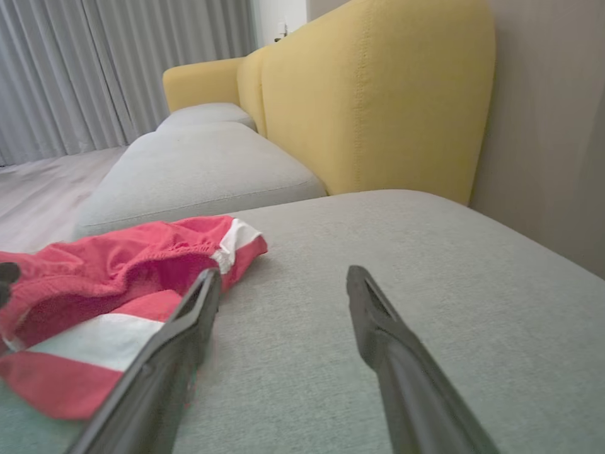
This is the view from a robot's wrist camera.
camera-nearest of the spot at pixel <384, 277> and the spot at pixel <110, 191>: The spot at pixel <384, 277>.
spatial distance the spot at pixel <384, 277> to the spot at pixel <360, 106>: 0.42 m.
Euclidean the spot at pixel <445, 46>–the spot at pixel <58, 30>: 3.74 m.
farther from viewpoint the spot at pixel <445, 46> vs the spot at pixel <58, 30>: The spot at pixel <58, 30>.
